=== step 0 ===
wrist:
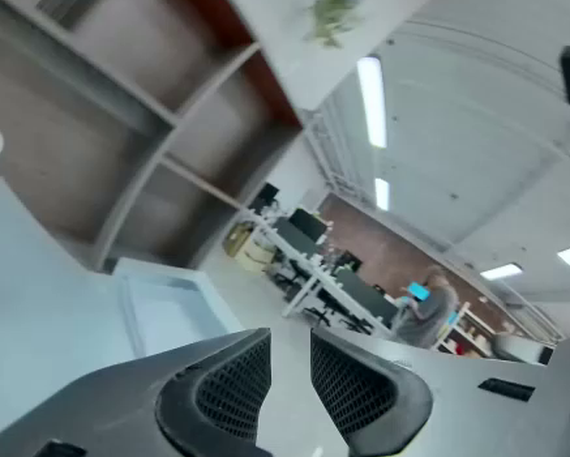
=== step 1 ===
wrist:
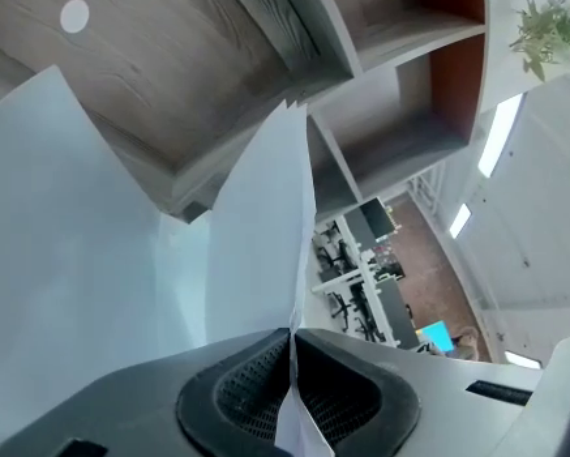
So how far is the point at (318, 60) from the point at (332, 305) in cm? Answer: 303 cm
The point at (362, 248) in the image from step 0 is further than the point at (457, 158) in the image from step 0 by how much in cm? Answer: 273 cm
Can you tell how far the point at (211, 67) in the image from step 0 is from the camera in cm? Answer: 35 cm
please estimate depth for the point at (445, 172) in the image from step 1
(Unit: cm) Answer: 306 cm
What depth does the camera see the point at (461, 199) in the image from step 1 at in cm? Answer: 291 cm
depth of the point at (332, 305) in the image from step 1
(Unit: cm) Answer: 284 cm
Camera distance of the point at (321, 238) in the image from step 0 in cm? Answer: 266 cm
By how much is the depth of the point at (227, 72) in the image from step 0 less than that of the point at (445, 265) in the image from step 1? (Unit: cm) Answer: 345 cm
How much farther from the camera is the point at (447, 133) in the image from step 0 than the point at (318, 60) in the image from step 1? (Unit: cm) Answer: 151 cm
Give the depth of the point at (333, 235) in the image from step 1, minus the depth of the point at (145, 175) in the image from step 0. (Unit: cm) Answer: 348 cm
